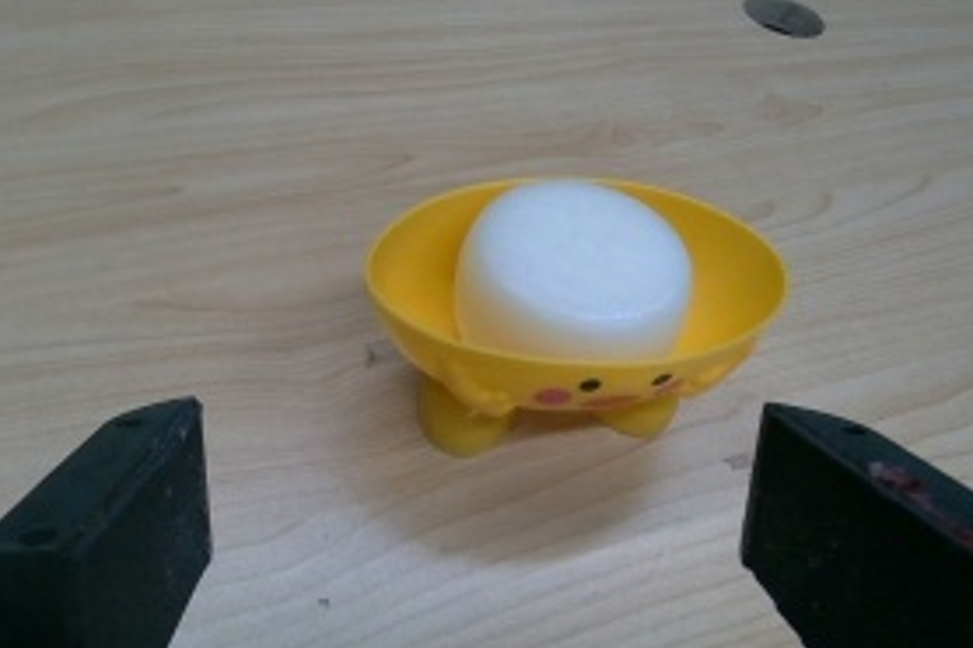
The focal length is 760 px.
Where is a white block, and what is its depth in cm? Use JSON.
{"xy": [572, 267], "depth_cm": 20.4}
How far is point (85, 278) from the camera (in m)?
0.265
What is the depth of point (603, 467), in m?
0.245
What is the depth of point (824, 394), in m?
0.276
